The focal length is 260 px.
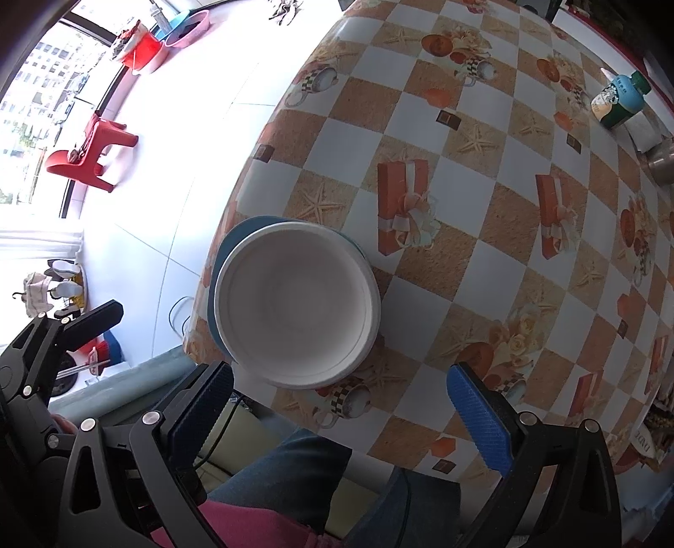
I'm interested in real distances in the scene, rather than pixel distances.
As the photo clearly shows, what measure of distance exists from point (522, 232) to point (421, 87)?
19.8 cm

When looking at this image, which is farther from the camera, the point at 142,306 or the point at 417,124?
the point at 142,306

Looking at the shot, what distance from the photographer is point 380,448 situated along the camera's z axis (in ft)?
0.865

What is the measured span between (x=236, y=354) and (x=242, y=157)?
86.6cm

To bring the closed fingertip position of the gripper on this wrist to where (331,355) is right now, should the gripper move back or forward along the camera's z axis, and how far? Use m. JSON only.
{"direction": "forward", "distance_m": 0.095}

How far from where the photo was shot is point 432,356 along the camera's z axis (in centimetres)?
24.8

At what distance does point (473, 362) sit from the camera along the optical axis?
0.239m

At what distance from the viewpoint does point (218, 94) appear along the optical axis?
0.826 metres

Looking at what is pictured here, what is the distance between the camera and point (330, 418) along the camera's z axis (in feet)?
0.891

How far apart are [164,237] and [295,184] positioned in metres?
1.010

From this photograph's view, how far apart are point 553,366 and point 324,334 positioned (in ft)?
0.879

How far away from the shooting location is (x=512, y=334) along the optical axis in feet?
0.745

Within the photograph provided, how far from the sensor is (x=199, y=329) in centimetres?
29.8

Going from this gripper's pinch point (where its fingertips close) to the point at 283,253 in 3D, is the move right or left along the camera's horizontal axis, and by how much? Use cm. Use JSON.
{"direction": "left", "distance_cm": 4.9}

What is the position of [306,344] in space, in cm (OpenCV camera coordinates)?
(-3.0, 5.1, 24.0)

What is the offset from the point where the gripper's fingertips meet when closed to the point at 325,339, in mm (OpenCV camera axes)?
(-13, 9, 108)

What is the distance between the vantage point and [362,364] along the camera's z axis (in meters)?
0.263

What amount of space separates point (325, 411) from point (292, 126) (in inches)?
12.93

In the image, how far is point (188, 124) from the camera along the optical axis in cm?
87.4

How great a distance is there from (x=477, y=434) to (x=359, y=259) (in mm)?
148

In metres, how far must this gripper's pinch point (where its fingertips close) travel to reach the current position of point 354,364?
0.081

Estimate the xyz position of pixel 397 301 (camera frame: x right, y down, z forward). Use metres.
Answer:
(0.058, 0.012, 0.251)

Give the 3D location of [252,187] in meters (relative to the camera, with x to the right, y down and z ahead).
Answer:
(-0.098, -0.116, 0.269)

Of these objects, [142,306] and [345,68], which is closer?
[345,68]

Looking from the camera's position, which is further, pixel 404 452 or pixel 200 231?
pixel 200 231
